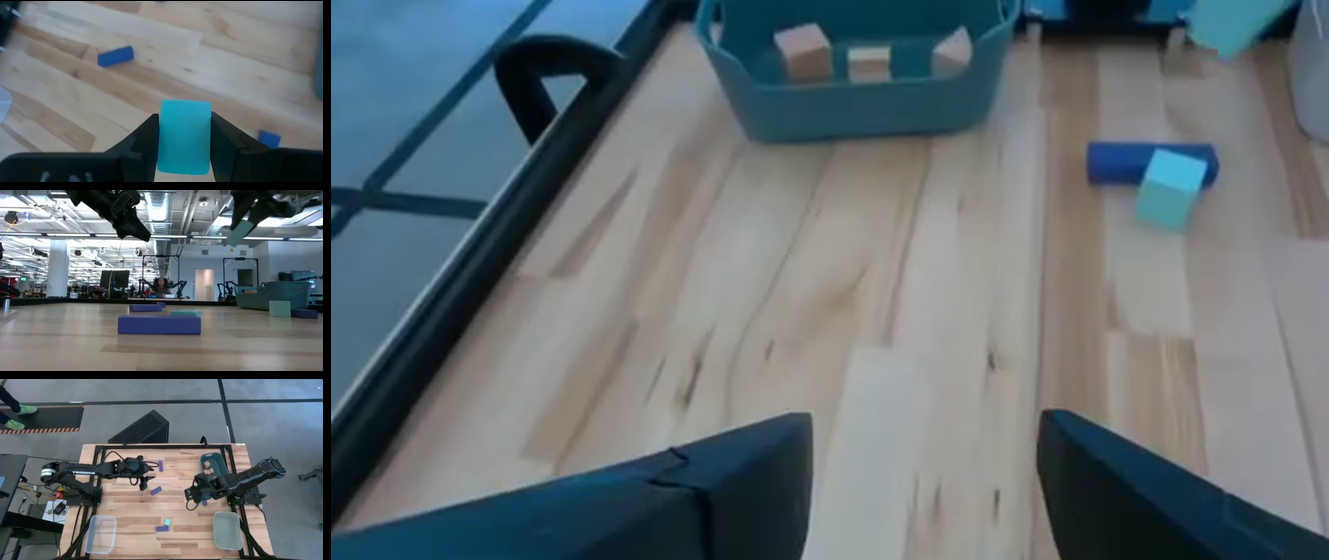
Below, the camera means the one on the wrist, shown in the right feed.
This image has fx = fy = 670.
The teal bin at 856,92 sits forty-three centimetres from the camera.
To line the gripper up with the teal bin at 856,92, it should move two centimetres to the left and five centimetres up.
